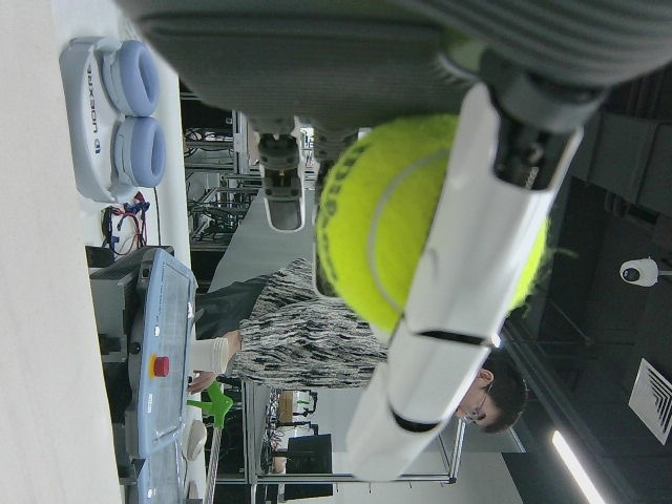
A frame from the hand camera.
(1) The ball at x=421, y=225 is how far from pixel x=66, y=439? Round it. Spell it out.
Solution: fifty-two centimetres
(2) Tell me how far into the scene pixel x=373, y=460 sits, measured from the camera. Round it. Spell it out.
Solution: twelve centimetres
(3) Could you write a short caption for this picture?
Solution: A robot hand grips a bright yellow-green tennis ball while a person in a patterned top stands in the background.
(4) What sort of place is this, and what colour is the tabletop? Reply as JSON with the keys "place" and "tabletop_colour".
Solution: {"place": "indoor lab or workshop", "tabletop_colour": "white"}
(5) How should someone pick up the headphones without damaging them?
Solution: Lift them gently by the headband rather than pulling on the cushioned ear cups.
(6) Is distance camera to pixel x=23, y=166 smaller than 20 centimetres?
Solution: no
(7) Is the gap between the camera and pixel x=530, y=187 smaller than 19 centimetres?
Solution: yes
